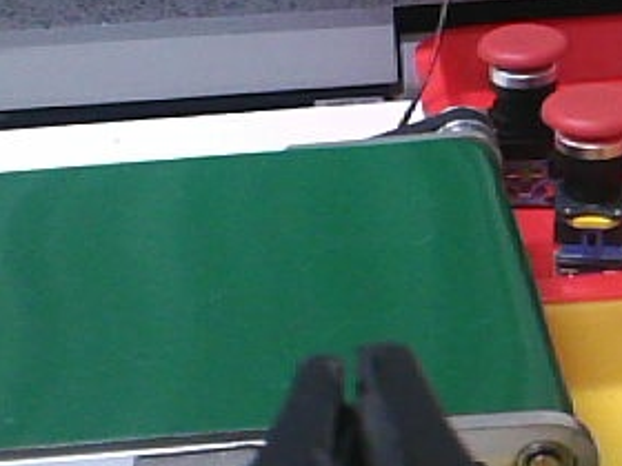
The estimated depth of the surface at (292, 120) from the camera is 0.588 metres.
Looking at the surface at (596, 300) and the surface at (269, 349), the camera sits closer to the surface at (269, 349).
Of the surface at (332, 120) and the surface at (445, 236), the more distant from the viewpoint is the surface at (332, 120).
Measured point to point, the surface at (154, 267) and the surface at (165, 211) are 0.033 metres apart.
